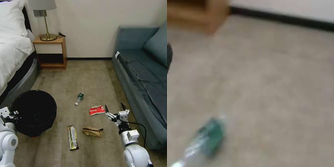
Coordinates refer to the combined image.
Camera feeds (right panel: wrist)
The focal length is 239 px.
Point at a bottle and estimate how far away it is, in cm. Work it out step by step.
Position in the image: (198, 148)
Edge pixels: (189, 144), (209, 159)
Apparent size = sqrt((209 - 189)^2 + (159 - 144)^2) = 25 px
Physical size ≈ 6.2 cm
Distance = focal length * physical size / apparent size = 239 * 6.2 / 25 = 59.3 cm
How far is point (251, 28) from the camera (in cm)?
137.6
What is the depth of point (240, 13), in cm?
151.7
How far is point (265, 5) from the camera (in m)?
1.464
